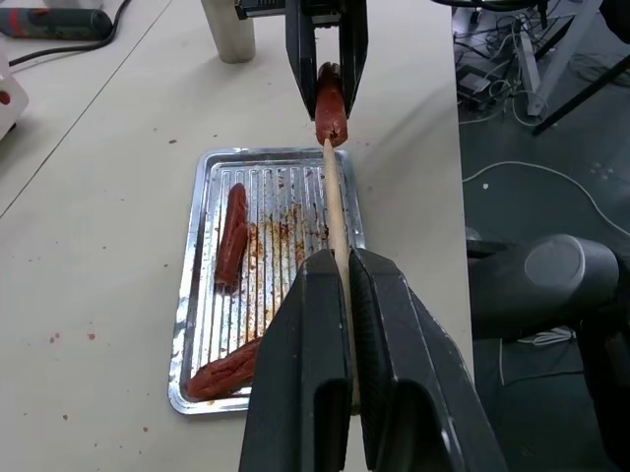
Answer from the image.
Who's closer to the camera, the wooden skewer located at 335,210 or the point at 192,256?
The wooden skewer located at 335,210.

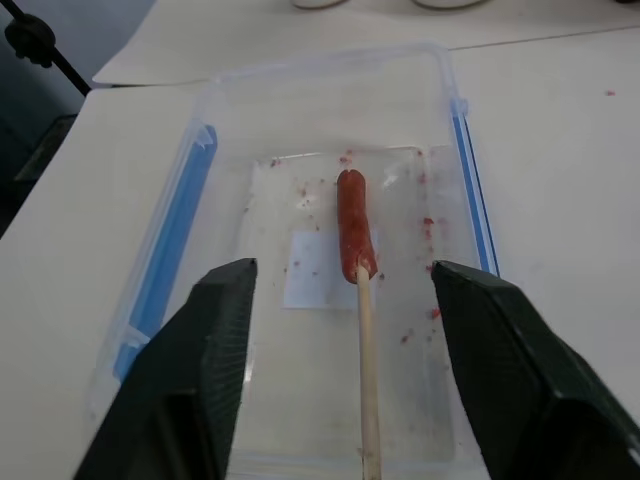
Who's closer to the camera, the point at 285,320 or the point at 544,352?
The point at 544,352.

